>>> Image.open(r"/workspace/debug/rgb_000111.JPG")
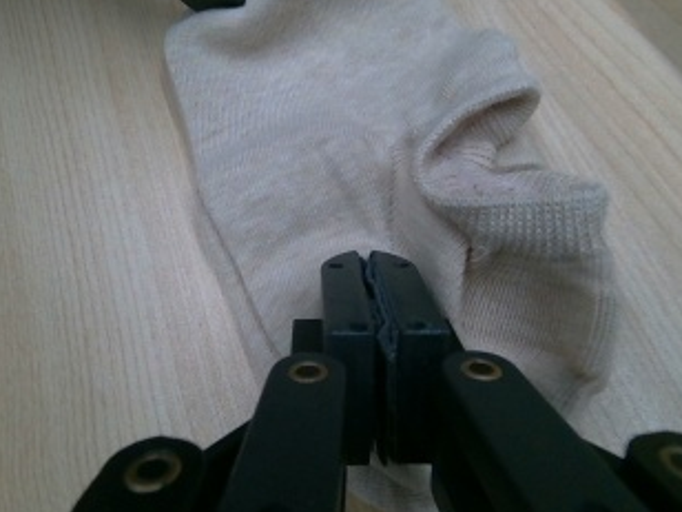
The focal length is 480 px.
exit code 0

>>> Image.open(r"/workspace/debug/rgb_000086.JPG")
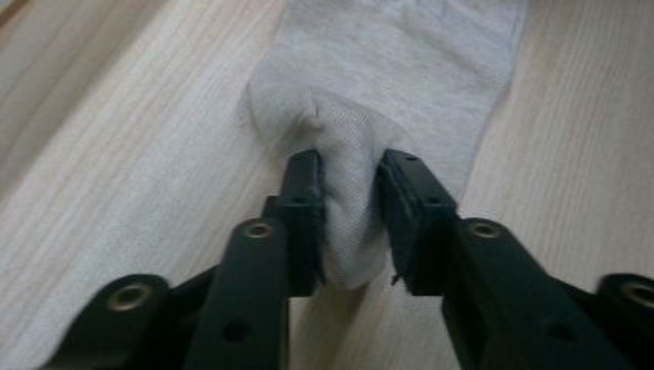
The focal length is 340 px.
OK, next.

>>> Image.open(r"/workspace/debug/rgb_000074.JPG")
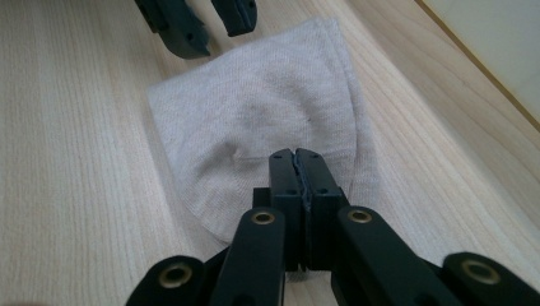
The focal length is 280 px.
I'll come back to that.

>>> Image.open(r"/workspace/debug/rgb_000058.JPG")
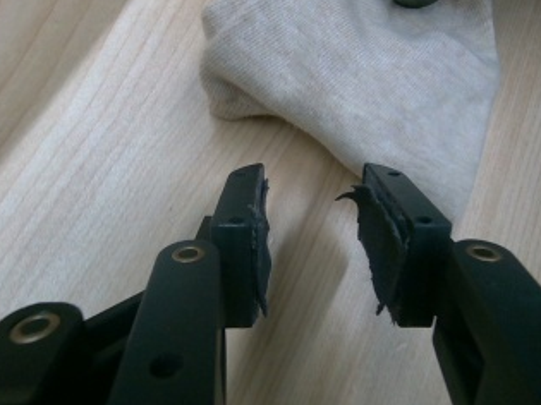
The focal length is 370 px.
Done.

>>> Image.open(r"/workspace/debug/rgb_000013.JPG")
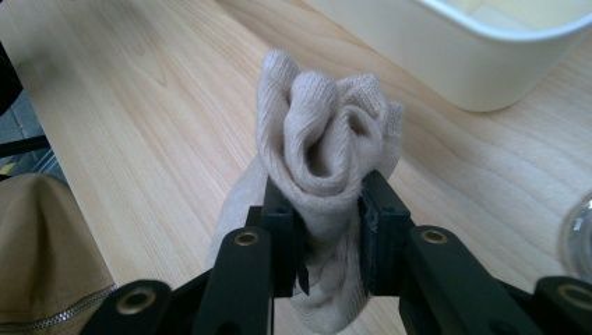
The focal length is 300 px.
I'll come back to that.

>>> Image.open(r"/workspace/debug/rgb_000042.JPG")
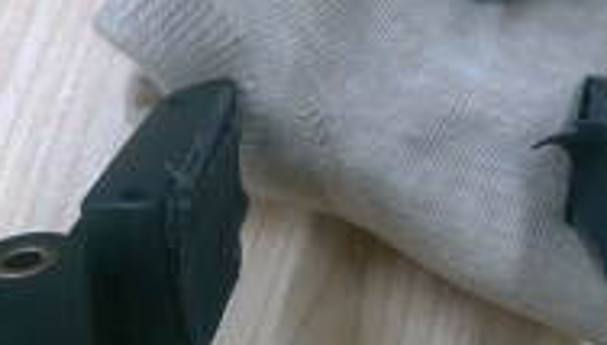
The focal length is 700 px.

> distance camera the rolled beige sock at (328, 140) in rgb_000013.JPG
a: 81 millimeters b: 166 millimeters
a
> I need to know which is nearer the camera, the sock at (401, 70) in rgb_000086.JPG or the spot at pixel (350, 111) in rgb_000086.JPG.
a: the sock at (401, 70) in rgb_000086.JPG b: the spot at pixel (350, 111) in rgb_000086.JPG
b
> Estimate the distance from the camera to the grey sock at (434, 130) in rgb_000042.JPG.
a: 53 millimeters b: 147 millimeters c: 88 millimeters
c
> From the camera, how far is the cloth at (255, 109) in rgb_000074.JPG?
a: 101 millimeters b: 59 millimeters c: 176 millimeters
a
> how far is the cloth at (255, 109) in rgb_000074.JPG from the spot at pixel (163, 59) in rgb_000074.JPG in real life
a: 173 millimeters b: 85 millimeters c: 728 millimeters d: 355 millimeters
b
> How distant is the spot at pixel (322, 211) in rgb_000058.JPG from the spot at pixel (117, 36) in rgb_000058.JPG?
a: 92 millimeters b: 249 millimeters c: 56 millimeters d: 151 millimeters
a
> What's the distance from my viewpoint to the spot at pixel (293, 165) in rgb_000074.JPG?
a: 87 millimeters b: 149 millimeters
a
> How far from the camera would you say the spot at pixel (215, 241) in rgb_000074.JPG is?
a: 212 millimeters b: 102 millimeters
b
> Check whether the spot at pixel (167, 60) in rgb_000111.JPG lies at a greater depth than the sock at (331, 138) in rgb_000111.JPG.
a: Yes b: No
a
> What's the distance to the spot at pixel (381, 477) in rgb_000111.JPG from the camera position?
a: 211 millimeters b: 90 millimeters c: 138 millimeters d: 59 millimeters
b
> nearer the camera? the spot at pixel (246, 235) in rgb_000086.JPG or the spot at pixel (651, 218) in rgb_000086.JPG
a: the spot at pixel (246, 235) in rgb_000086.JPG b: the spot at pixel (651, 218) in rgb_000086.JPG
a
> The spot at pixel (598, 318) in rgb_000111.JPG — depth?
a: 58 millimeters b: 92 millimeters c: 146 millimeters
b
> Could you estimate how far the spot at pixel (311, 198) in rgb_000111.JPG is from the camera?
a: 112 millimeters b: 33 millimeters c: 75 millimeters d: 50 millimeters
a
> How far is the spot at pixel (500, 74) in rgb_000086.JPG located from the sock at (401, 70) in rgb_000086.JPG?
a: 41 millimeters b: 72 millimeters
a
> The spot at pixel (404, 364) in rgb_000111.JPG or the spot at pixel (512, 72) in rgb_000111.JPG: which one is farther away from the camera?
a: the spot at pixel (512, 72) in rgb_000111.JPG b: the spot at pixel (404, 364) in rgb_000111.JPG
a
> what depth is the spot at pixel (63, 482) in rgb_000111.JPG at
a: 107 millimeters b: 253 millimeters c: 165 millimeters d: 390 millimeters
a
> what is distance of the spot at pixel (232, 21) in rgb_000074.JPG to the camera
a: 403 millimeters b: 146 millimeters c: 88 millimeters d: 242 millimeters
b
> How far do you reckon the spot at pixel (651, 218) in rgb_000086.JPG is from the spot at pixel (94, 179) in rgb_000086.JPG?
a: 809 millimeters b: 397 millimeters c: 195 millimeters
c
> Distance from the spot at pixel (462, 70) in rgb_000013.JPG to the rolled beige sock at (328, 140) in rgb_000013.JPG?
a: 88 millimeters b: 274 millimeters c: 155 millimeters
a
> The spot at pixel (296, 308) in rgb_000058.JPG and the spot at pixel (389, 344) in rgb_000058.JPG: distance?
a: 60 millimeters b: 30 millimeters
b
